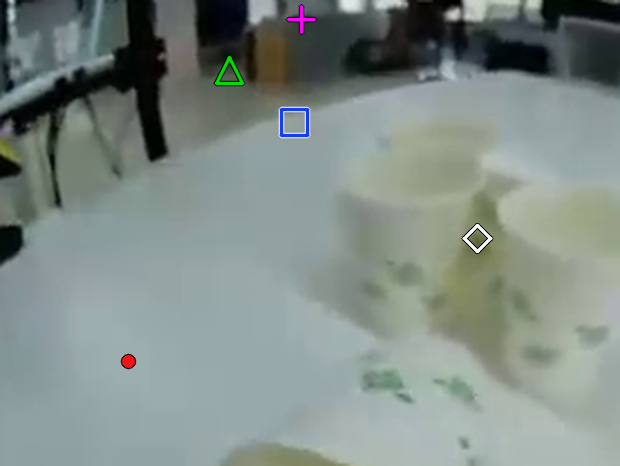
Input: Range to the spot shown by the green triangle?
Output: 5.595 m
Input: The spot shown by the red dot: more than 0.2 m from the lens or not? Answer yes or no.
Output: Yes
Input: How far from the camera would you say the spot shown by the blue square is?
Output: 0.688 m
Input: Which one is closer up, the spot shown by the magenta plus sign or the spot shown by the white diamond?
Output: The spot shown by the white diamond
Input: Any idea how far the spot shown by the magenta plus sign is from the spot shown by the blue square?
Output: 4.552 m
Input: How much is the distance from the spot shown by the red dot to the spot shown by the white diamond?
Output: 0.207 m
